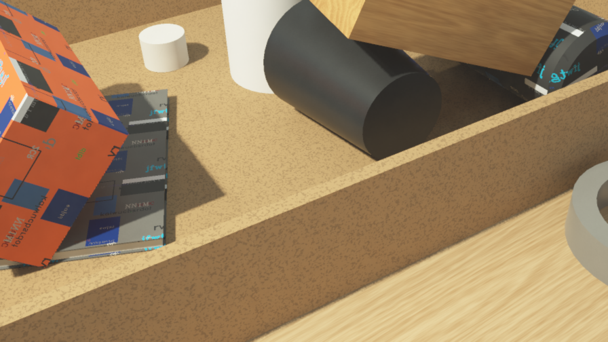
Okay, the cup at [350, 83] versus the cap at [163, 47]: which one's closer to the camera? the cup
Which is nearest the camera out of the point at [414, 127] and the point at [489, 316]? the point at [489, 316]
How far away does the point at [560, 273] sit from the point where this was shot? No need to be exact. ~39 centimetres
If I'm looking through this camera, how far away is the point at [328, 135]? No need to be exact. ~50 centimetres
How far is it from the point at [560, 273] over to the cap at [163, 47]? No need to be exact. ~36 centimetres
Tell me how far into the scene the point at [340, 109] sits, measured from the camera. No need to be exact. ~43 centimetres
